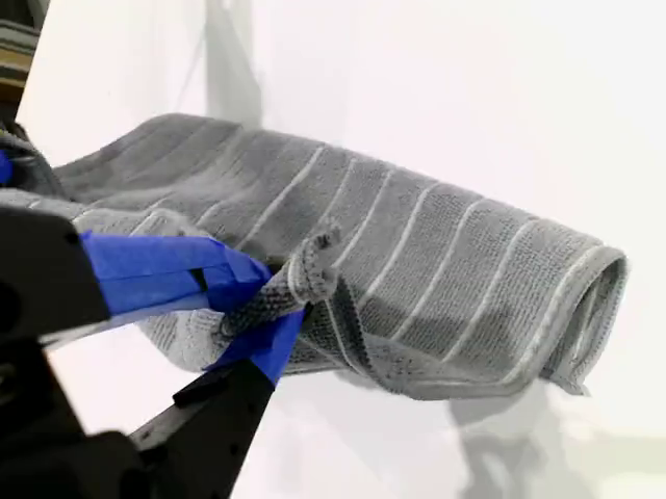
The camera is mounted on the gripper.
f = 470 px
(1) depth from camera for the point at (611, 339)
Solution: about 189 mm
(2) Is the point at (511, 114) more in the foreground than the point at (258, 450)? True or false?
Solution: true
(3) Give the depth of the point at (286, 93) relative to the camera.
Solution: about 320 mm
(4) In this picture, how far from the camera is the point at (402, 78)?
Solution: about 253 mm
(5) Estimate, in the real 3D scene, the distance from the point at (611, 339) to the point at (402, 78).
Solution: about 161 mm
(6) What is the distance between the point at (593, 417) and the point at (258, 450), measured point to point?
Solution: about 248 mm
